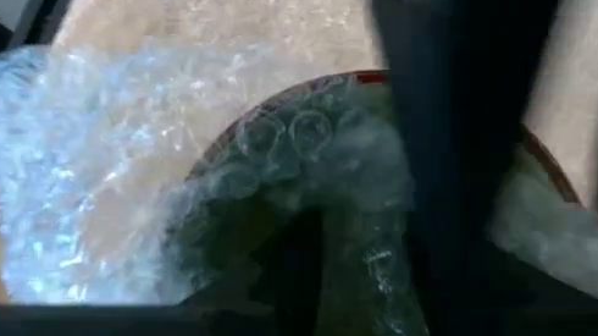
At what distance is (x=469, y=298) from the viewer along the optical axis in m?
0.069

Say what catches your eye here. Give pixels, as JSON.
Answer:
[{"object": "green mug", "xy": [345, 219]}]

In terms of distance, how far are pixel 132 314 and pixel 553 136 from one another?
0.667ft

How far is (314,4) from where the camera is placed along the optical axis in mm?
189

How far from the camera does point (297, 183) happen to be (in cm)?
10.3

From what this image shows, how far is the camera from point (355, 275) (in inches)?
3.80

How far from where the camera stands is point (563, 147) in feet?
0.596

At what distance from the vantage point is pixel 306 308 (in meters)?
0.078

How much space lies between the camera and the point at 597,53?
0.186m

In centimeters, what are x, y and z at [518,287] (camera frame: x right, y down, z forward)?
(3.5, 1.9, 6.1)

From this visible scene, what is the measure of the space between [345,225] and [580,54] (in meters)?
0.172

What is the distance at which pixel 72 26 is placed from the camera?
0.188 meters

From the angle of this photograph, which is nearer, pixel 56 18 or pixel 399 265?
pixel 399 265

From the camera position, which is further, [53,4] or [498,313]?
[53,4]

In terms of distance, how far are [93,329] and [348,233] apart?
0.069 m

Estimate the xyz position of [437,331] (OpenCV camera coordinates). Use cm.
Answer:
(3.0, 3.5, 8.4)

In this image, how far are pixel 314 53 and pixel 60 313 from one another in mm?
165

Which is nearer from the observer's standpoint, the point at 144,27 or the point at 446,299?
the point at 446,299
